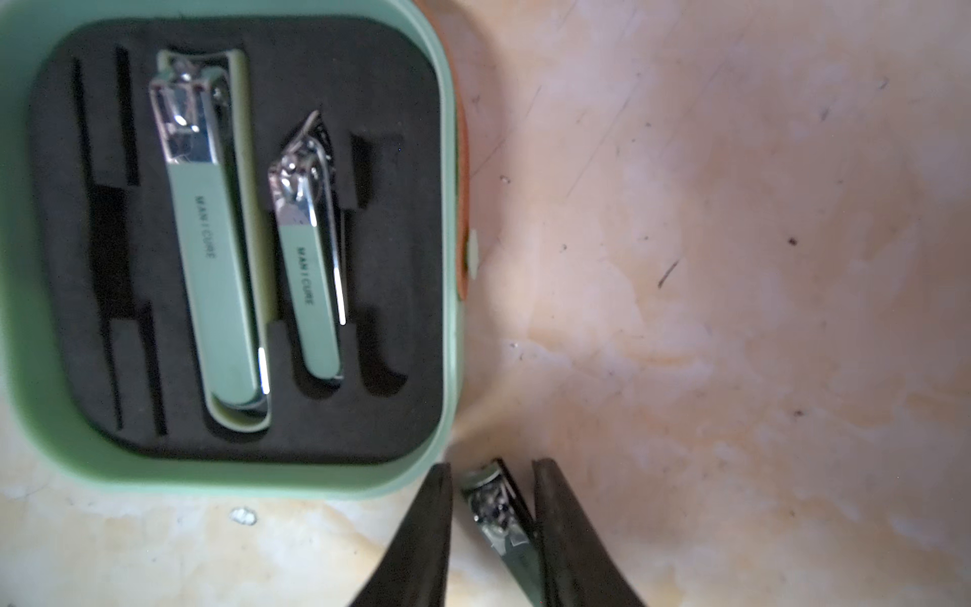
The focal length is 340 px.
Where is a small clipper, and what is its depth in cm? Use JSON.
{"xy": [301, 173], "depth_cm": 8.1}
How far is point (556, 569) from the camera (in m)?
0.07
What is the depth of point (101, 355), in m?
0.09
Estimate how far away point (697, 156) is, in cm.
9.2
